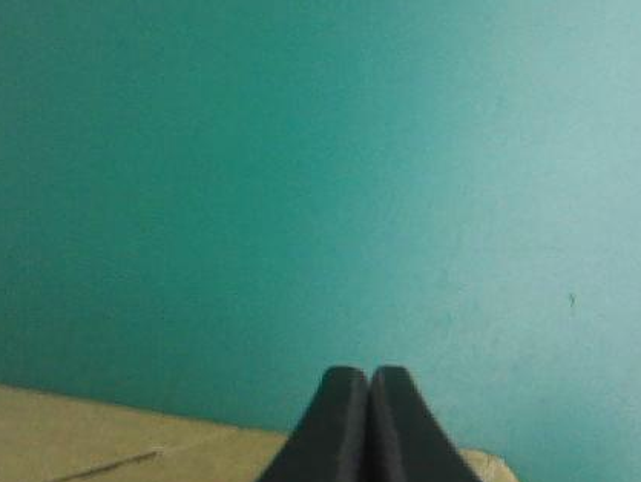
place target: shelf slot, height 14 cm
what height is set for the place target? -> 14 cm
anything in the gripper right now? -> Nothing that can be seen
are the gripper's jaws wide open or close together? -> Close together
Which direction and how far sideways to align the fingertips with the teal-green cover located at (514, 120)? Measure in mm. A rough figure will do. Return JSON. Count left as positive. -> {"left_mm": -62}
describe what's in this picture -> Dark gripper fingertips point in from the bottom edge, over a tan brown surface with a dark mark on it, and a smooth teal-green surface fills most of the view.
